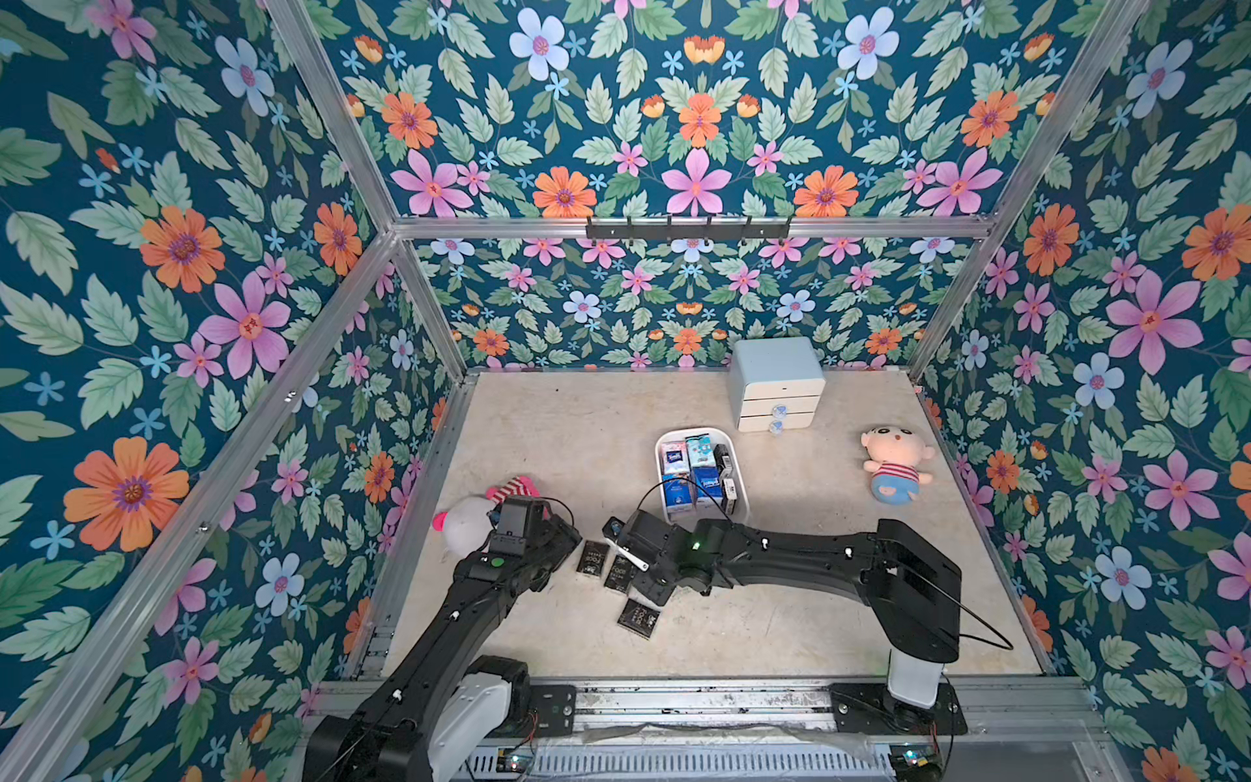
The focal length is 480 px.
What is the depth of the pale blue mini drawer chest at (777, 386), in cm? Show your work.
Endpoints: (775, 339), (779, 433)
Real size ~ 21.0 cm
Size in pixels = sqrt((779 - 775)**2 + (433 - 339)**2) = 94 px
Depth = focal length * real size / size in pixels = 480 * 21.0 / 94 = 107.2 cm
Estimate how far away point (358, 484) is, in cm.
89.0
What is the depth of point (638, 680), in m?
0.793
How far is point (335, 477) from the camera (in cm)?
83.1
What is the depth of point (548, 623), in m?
0.845
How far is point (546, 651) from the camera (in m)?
0.814
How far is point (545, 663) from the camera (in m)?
0.815
